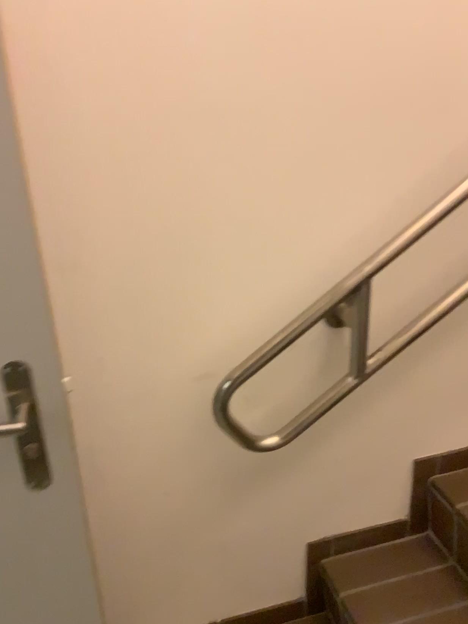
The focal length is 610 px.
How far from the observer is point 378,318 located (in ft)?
4.08

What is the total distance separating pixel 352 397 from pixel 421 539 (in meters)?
0.47

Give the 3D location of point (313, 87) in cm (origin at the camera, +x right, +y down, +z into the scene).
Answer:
(13, -38, 104)

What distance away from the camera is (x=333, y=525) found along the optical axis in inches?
57.0

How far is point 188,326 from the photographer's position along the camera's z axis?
3.73 ft

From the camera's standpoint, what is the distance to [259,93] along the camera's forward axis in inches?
39.9

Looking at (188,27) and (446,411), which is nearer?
(188,27)

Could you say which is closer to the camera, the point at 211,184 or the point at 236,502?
the point at 211,184

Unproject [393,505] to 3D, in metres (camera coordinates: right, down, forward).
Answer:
(0.39, 0.47, 1.48)

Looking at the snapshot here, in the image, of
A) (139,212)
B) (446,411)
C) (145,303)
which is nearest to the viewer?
(139,212)

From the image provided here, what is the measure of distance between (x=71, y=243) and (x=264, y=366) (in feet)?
1.47

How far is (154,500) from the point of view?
126 cm

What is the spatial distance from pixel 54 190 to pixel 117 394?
40 cm

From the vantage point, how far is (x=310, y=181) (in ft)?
3.61

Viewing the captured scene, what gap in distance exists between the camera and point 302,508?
140 cm

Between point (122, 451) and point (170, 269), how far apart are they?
39 cm

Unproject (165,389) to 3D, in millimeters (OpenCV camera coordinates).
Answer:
(-132, 149, 1173)

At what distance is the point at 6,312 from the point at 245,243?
1.45ft

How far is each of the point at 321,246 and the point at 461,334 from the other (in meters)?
0.42

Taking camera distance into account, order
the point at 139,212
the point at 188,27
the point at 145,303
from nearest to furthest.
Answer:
1. the point at 188,27
2. the point at 139,212
3. the point at 145,303

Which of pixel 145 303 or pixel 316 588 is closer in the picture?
pixel 145 303

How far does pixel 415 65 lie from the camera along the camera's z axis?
1073 millimetres

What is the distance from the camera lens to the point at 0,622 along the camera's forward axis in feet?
3.46
